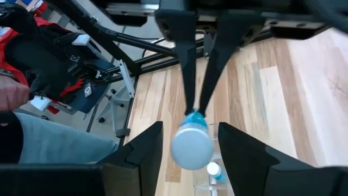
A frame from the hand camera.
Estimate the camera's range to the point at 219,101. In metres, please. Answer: around 0.501 m
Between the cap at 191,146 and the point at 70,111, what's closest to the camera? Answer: the cap at 191,146
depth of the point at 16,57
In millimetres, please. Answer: around 1336 mm
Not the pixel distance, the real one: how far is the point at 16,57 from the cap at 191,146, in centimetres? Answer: around 177.8 cm
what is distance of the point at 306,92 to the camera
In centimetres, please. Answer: around 40.1 cm
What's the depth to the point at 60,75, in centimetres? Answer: around 153.2 cm
